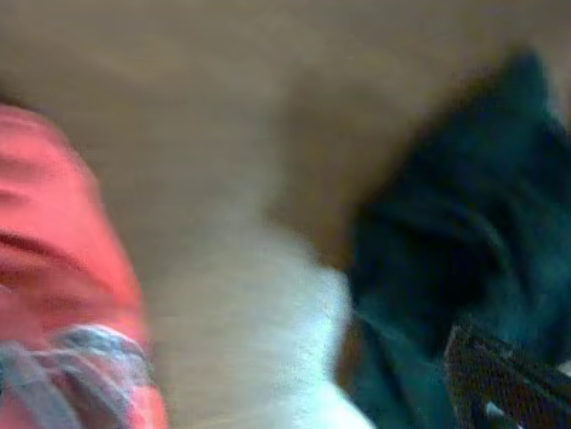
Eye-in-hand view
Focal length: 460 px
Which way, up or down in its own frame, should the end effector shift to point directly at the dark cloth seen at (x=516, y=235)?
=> Down.
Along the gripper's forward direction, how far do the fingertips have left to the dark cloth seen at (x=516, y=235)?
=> 13.4 cm.
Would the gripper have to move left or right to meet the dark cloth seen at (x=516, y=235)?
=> Right.
